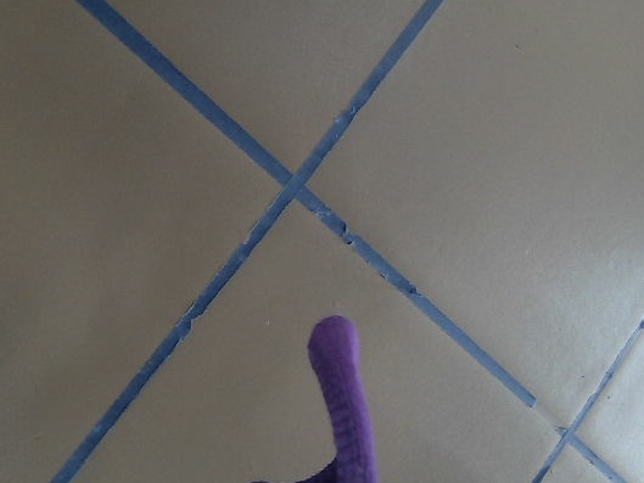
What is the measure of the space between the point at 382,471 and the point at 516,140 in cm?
27.8

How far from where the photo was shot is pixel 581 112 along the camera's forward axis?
0.457 metres

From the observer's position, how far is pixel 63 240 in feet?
0.984

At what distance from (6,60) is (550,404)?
1.664 ft

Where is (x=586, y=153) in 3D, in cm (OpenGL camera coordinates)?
(22.0, 7.3, -47.1)

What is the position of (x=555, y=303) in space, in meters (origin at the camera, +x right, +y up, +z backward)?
(0.206, -0.055, -0.498)

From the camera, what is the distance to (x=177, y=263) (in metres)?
0.331

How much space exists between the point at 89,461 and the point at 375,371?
0.657ft

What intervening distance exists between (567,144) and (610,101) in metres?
0.056

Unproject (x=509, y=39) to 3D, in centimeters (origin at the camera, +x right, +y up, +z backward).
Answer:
(13.4, 14.5, -40.6)

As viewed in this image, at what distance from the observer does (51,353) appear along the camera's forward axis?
1.019 ft

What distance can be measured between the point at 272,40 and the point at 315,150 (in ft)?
0.230

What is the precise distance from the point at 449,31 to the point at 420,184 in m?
0.104

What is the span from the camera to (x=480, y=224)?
435mm

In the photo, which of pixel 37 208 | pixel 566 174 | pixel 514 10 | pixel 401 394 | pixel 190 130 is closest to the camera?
pixel 37 208

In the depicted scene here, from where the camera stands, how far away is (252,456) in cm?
38.8

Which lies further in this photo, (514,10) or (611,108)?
(611,108)

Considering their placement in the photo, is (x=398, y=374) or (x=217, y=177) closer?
(x=217, y=177)

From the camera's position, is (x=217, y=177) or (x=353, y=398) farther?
(x=217, y=177)

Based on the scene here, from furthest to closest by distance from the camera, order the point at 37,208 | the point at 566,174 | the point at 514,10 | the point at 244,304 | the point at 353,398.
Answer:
the point at 566,174 → the point at 514,10 → the point at 244,304 → the point at 37,208 → the point at 353,398

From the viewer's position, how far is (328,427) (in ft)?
1.353

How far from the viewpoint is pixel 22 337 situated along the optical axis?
302 mm

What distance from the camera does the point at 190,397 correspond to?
0.355 metres
